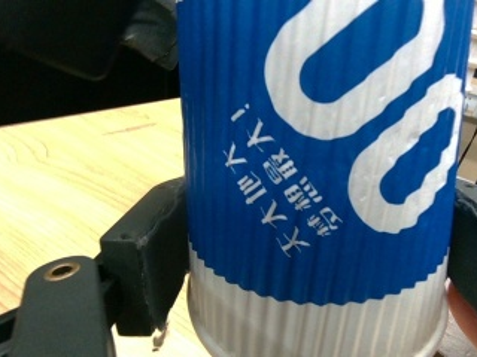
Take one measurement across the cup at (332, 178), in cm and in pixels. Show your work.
Physical span ≈ 5.6 cm
Endpoints: (187, 178), (453, 178)
Apparent span = 453 - 187 = 266 px
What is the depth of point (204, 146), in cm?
6.3
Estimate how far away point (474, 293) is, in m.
0.078
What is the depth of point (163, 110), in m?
0.512
